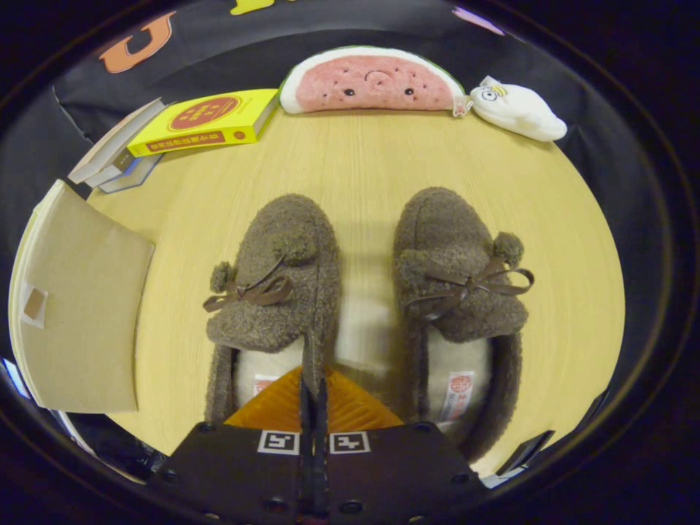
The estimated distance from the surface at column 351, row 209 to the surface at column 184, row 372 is 249 millimetres.
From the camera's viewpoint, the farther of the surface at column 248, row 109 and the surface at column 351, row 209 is the surface at column 248, row 109.
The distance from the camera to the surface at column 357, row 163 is 258 millimetres.
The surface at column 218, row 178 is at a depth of 260 millimetres.
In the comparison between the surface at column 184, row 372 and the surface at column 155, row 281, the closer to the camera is the surface at column 184, row 372.
